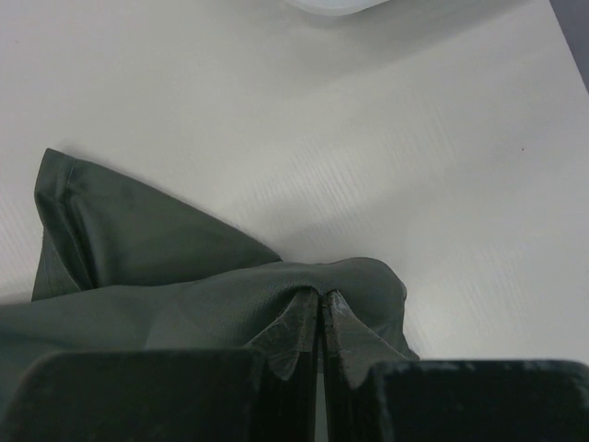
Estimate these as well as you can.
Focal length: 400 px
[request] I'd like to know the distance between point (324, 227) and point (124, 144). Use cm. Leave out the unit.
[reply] 15.1
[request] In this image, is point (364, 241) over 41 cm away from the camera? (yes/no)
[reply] no
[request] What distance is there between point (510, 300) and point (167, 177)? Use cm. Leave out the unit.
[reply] 27.1
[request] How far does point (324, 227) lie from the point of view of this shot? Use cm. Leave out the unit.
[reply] 29.0
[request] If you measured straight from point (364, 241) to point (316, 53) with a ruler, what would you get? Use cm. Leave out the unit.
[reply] 14.1
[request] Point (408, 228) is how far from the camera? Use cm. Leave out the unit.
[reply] 29.2
